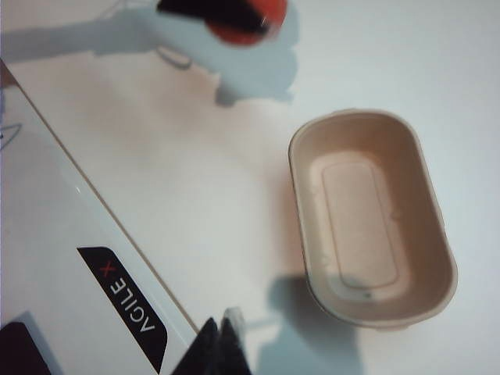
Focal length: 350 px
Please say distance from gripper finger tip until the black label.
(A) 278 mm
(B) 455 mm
(A) 278 mm
